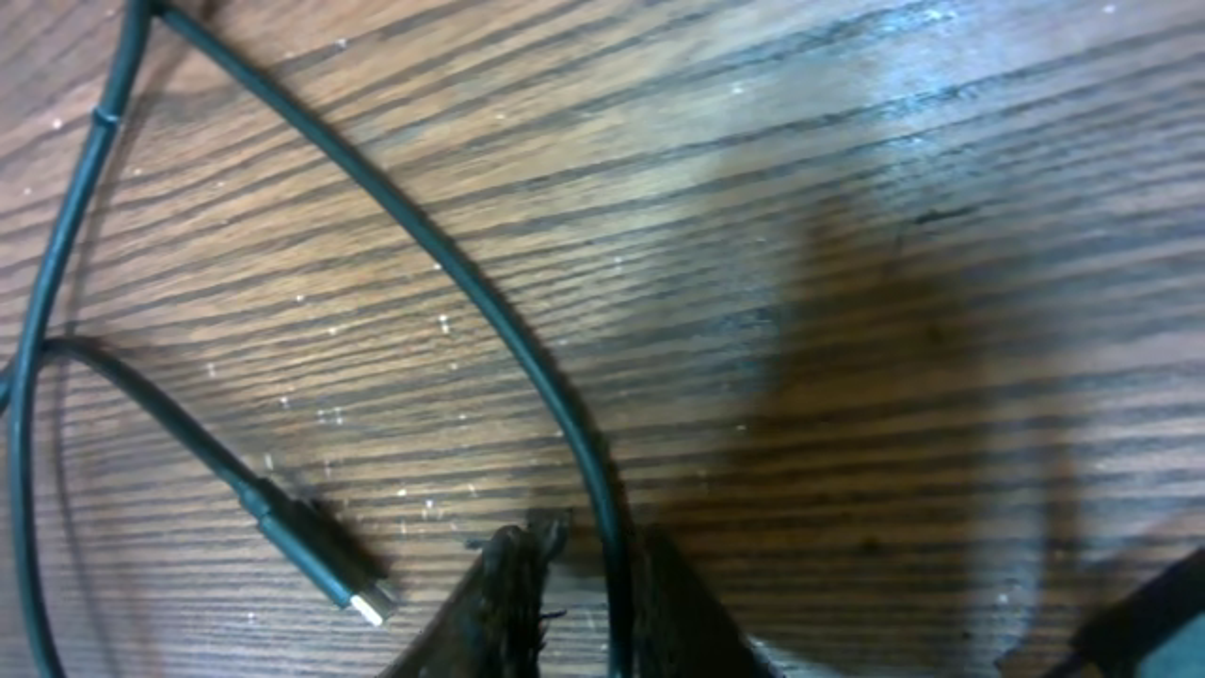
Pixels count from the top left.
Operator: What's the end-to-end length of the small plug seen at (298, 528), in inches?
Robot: 1.4 in
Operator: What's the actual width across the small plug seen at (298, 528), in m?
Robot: 0.012 m
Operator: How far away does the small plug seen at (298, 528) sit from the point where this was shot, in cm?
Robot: 11.2 cm
